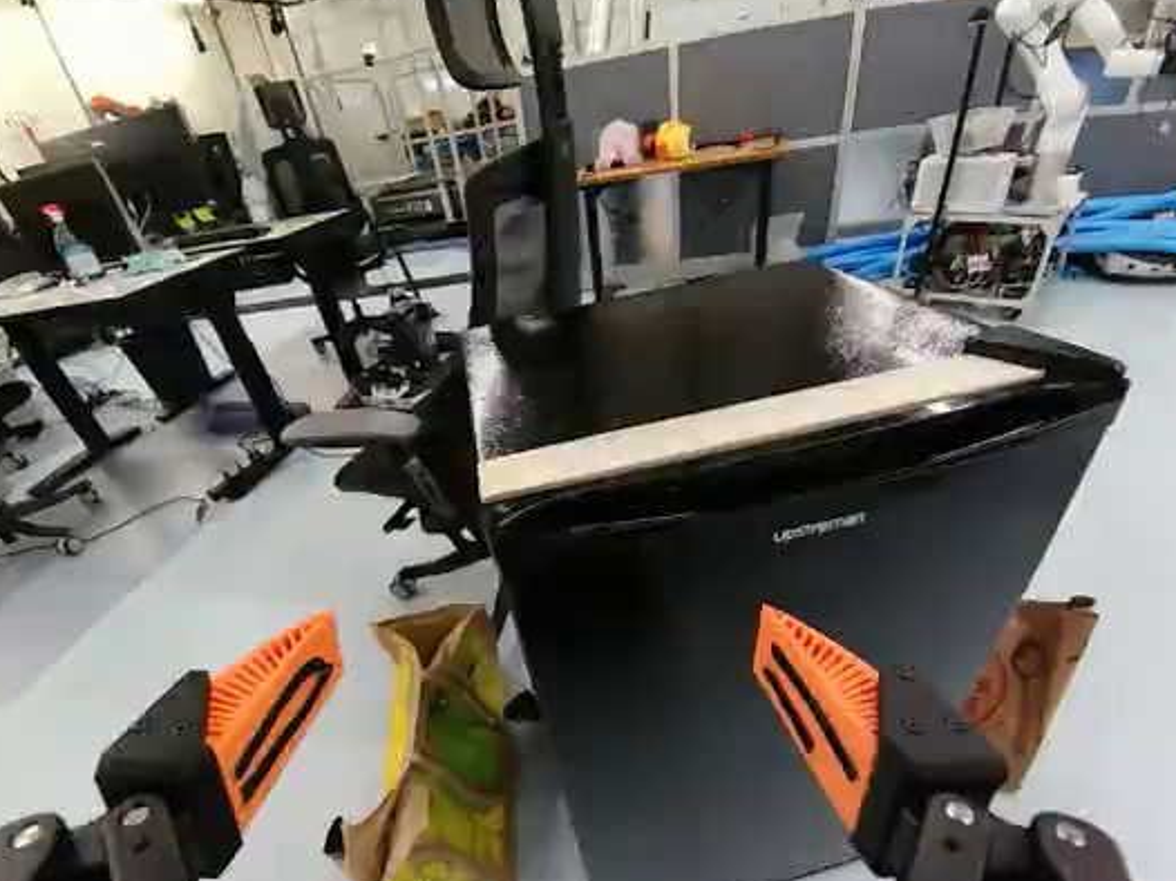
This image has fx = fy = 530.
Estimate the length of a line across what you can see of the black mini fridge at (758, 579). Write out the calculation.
Actual size ≈ 44.6 cm
Opposite edges: (518, 629), (1061, 517)
Size in pixels = √((1061 - 518)² + (629 - 517)²) = 554 px
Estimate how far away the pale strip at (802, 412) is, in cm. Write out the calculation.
Actual size ≈ 41.5 cm
Opposite edges: (478, 483), (1018, 365)
Size in pixels = √((1018 - 478)² + (483 - 365)²) = 553 px
Depth = focal length · actual size / size in pixels = 530 · 41.5 / 553 = 39.8 cm
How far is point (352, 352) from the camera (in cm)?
242.5
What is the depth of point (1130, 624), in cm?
103.9
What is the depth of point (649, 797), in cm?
57.8
